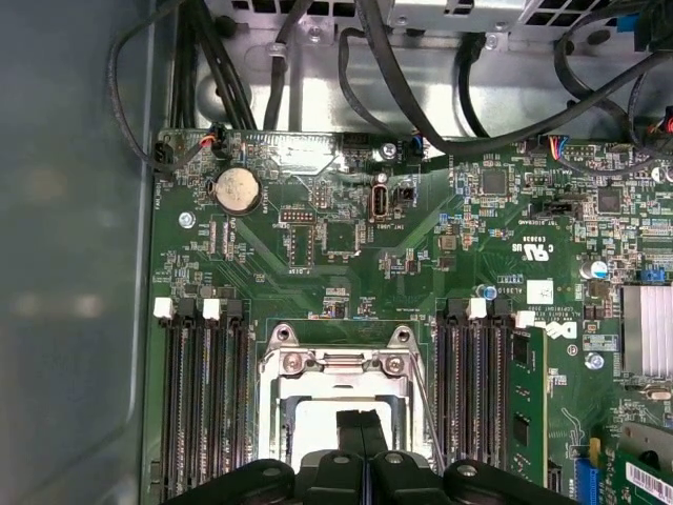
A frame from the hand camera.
the cpu at <317, 431>–the green motherboard at <317, 264> distance: 7 cm
the spot at pixel <632, 389>–the spot at pixel <470, 221> distance: 11 cm
the spot at pixel <133, 419>–the spot at pixel <60, 273> distance: 8 cm
the spot at pixel <199, 271>–the spot at pixel <492, 46> distance: 19 cm
